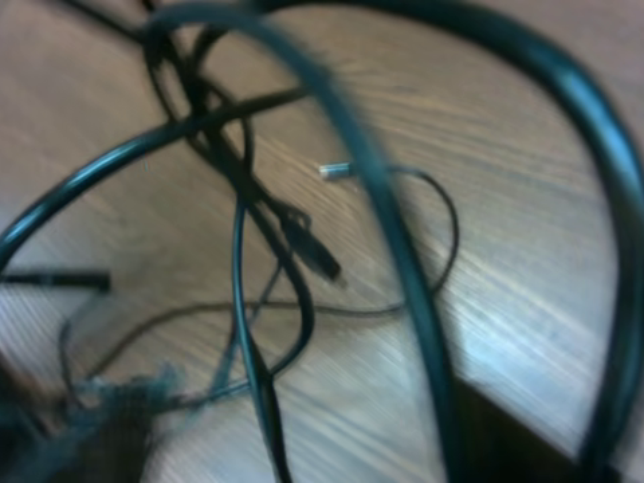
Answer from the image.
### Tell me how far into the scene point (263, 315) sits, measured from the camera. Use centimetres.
Depth: 40.3 cm.

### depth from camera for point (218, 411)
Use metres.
Approximately 0.386 m.

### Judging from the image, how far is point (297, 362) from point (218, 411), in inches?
~3.3 in

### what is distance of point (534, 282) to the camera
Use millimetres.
Maybe 357 mm.

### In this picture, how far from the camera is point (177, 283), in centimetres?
Estimated at 43.7 cm.

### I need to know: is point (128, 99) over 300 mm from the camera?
yes

